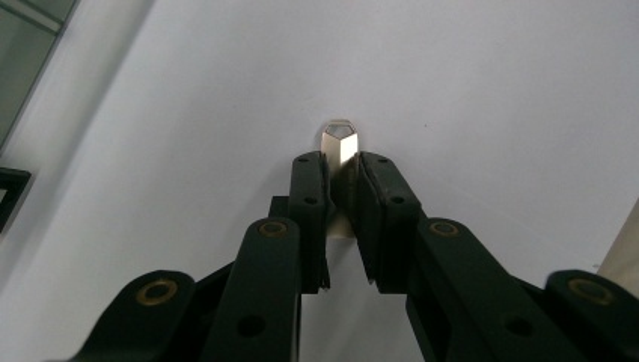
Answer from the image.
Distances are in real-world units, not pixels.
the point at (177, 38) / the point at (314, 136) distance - 2.2 inches
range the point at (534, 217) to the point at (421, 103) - 2.3 inches
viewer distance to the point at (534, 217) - 4.5 inches
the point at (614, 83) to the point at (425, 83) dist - 2.6 inches
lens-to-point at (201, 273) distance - 4.4 inches
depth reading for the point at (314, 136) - 4.4 inches
